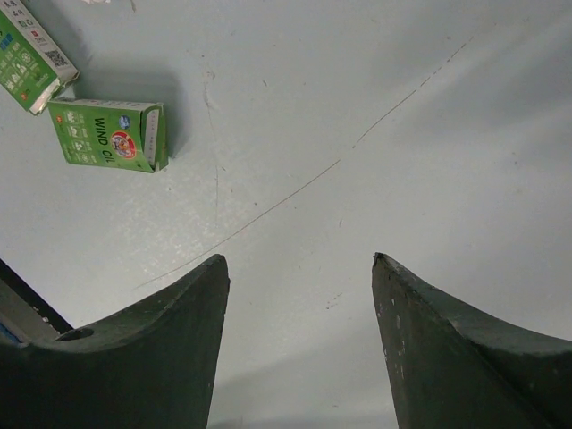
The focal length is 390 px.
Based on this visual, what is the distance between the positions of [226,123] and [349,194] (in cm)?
7.3

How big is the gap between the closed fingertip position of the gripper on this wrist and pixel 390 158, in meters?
0.071

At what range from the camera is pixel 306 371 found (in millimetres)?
275

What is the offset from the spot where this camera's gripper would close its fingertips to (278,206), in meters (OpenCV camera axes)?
(-0.009, -0.022, 0.064)

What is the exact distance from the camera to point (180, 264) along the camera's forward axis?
25.8cm

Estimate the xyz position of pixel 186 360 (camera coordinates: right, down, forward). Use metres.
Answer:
(-0.024, 0.035, 0.094)

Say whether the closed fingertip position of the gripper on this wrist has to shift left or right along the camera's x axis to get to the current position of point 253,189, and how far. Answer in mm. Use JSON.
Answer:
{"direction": "left", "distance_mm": 23}

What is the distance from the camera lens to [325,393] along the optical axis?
280 millimetres

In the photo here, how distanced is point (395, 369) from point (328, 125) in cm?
11.5

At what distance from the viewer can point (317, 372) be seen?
0.271 m

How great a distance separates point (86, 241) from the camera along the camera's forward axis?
274 mm

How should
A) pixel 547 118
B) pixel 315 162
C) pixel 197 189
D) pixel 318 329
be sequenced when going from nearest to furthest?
pixel 547 118
pixel 315 162
pixel 197 189
pixel 318 329

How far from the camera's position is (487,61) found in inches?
5.93

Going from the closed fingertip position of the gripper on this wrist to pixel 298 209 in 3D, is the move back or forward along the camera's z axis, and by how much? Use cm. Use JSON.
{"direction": "forward", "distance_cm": 6.2}

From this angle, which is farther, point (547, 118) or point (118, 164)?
point (118, 164)

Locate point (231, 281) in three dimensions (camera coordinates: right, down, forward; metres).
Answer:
(-0.035, 0.043, 0.252)

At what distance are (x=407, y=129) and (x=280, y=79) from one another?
2.49 inches

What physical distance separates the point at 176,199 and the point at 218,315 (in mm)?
120

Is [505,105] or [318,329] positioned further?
[318,329]

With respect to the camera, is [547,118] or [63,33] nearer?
[547,118]

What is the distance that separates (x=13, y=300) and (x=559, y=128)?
40.8 cm

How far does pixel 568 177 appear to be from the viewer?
162mm

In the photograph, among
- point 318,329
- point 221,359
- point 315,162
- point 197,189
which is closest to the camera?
point 315,162

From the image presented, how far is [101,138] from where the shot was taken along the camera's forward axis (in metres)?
0.201

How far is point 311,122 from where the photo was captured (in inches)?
7.28

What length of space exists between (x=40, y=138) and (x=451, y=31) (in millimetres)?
237

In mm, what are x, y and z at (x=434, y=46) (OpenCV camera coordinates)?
(61, -69, 154)
